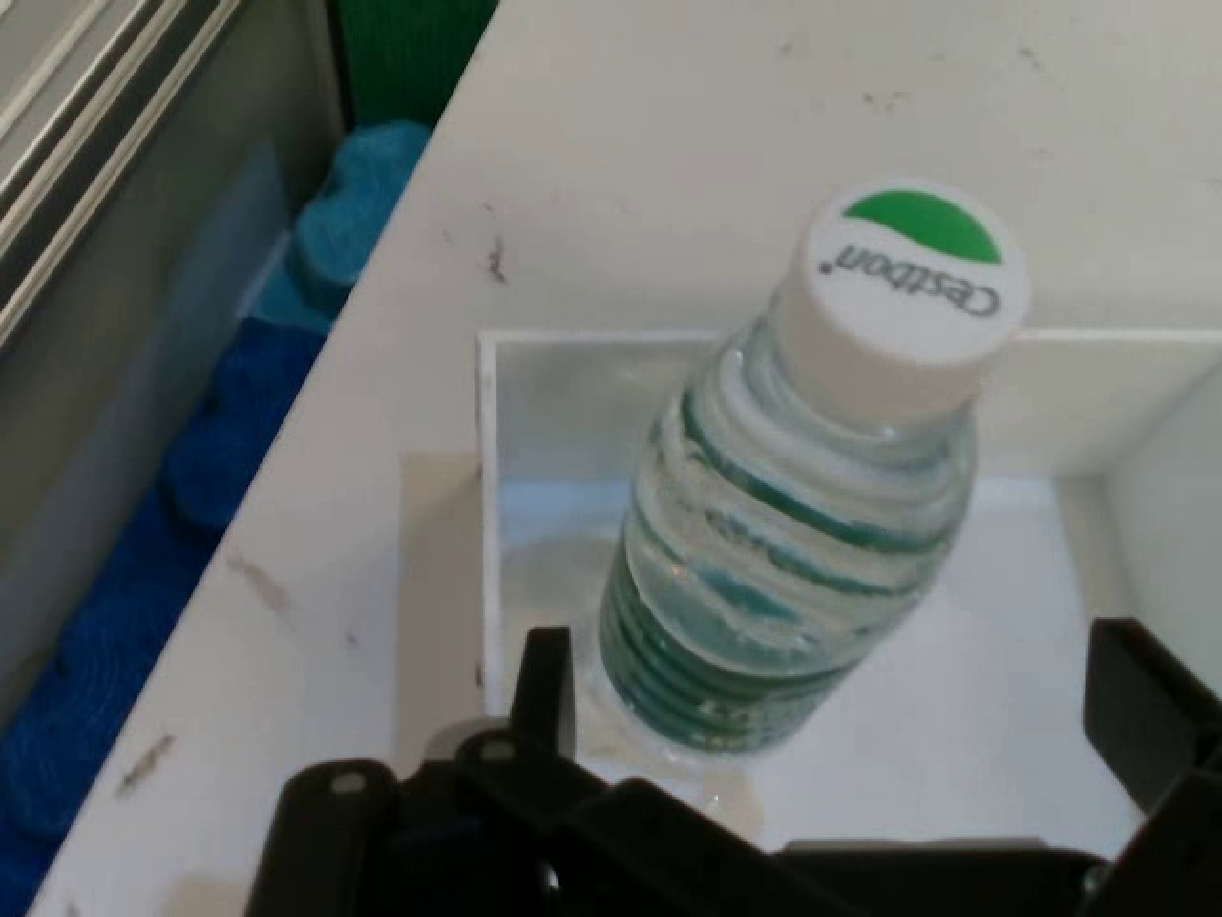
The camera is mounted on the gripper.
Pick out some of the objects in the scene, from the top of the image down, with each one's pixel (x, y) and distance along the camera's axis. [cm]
blue towel: [335, 235], 65.3 cm
blue towel: [283, 302], 66.7 cm
blue towel: [207, 472], 57.8 cm
clear plastic water bottle: [797, 499], 18.7 cm
white box: [967, 721], 32.6 cm
blue towel: [54, 747], 50.8 cm
blue towel: [23, 862], 49.3 cm

